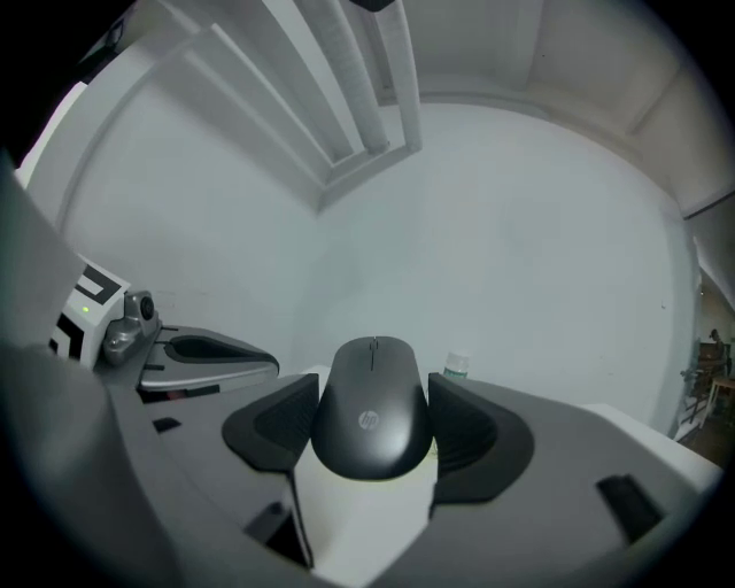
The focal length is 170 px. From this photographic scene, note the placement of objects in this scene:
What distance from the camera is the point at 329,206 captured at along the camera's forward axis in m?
0.920

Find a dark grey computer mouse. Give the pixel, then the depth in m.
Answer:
(371, 405), 0.074 m

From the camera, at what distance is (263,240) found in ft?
2.145

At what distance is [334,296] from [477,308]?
0.642 m

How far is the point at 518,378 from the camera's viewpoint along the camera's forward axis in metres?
0.542

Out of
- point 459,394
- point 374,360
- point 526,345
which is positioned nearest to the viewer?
point 459,394

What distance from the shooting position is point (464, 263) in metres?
0.671

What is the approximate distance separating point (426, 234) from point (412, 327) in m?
0.414

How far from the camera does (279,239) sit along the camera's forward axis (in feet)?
2.390

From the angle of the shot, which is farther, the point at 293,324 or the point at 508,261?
the point at 293,324

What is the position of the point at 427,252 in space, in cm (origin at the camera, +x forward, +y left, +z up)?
(72.6, -25.2, 16.7)

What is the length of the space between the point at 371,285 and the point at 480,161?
2.808 ft

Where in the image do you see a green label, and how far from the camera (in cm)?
[455, 365], 26.0 cm

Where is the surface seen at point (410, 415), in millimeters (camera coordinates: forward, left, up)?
(75, -20, -63)

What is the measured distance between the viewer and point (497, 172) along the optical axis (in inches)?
25.40

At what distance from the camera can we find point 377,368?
0.096 metres

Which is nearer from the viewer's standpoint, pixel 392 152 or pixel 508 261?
pixel 508 261

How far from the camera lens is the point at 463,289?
0.662 m

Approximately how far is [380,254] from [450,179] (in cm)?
51.5
